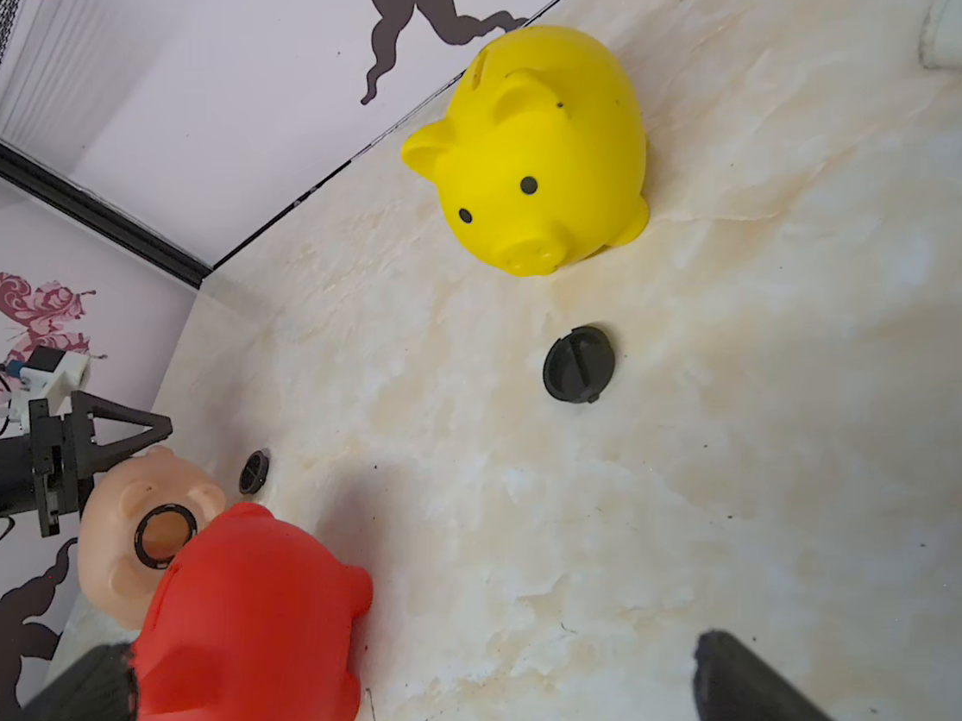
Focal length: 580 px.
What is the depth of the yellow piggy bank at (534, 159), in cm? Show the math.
Physical size ≈ 10.2 cm
Edge pixels: (447, 220), (634, 91)
Size in the image = √((634 - 447)² + (220 - 91)²) = 227 px
Distance from the camera = focal length × physical size / size in the image = 580 × 10.2 / 227 = 26.1 cm
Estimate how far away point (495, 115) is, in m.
0.250
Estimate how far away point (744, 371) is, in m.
0.228
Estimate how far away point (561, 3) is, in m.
0.470
